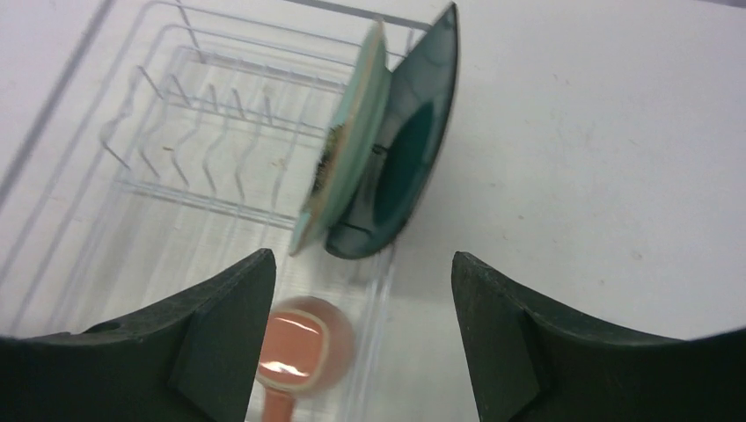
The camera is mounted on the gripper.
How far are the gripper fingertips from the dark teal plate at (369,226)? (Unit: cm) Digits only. 11.5
